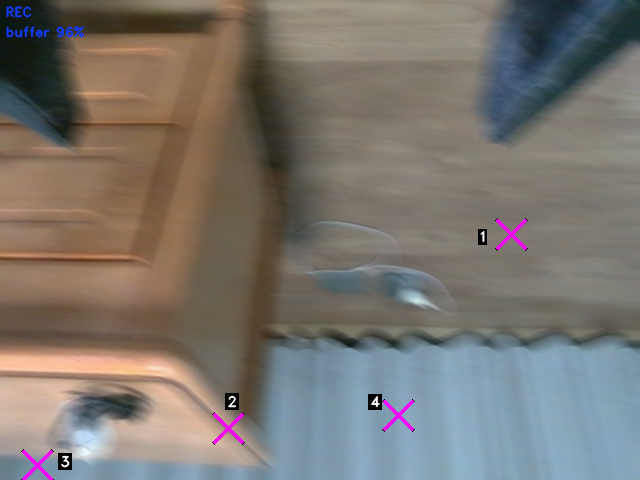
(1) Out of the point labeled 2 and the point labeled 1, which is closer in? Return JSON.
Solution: {"value": "point labeled 2"}
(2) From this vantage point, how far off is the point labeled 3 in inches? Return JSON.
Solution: {"value_in": 56.8}
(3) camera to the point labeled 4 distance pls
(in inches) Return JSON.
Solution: {"value_in": 59.3}
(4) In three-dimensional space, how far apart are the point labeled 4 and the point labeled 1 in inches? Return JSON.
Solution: {"value_in": 27.8}
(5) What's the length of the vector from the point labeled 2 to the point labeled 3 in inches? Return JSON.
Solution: {"value_in": 50.8}
